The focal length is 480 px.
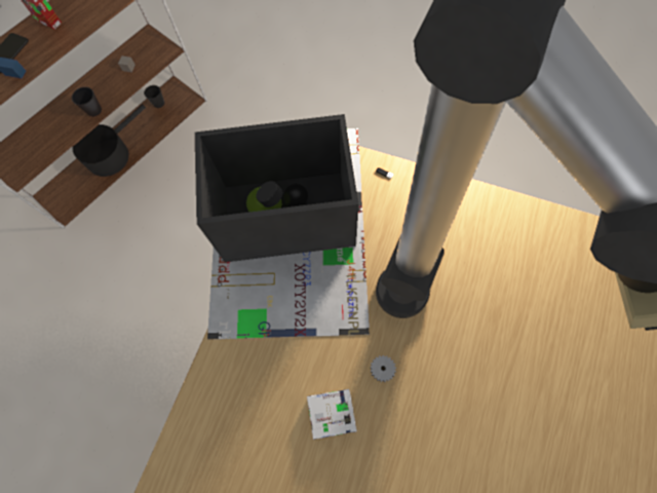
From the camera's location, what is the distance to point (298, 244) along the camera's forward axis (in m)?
1.029

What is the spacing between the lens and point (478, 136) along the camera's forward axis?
431 millimetres

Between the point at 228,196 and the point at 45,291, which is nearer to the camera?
the point at 228,196

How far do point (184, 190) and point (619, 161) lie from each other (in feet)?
6.383

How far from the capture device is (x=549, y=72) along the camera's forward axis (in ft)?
1.077

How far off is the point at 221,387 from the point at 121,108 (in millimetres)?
1761

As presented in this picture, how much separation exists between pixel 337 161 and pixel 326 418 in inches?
21.84

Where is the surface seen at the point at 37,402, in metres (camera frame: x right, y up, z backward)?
(-1.099, -0.587, -1.798)

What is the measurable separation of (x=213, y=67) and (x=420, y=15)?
1069mm

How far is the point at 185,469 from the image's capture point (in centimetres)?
93.2

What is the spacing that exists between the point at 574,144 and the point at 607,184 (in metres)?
0.045

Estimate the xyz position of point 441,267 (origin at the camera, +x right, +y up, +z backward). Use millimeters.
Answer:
(252, -47, -1059)

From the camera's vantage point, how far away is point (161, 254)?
1992 millimetres

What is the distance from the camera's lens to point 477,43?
12.37 inches

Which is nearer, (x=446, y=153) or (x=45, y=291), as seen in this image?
(x=446, y=153)

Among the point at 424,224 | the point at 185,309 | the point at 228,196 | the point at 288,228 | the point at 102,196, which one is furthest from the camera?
the point at 102,196

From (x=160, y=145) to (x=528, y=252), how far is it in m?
1.716

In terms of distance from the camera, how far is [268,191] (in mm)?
1005

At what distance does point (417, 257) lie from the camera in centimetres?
73.1

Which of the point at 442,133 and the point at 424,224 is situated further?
the point at 424,224

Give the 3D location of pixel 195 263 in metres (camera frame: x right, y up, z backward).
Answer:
(-0.551, -0.070, -1.973)

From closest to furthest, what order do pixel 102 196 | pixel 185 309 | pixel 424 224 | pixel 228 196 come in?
pixel 424 224, pixel 228 196, pixel 185 309, pixel 102 196

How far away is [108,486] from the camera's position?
168.8cm
